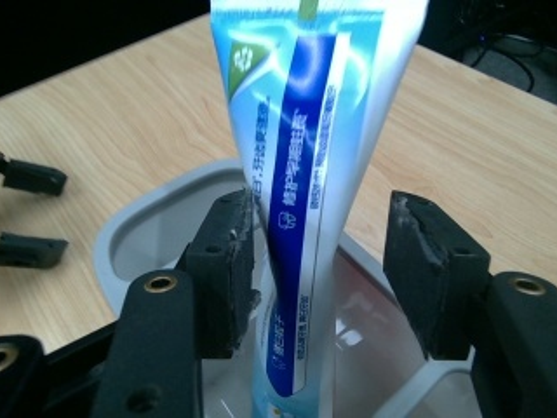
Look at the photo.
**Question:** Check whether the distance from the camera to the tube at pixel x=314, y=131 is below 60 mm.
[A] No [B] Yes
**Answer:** A

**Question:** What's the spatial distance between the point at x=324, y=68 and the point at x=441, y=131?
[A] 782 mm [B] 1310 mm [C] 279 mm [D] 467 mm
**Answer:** C

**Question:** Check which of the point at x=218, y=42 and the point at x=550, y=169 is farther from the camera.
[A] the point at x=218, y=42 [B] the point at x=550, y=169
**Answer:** B

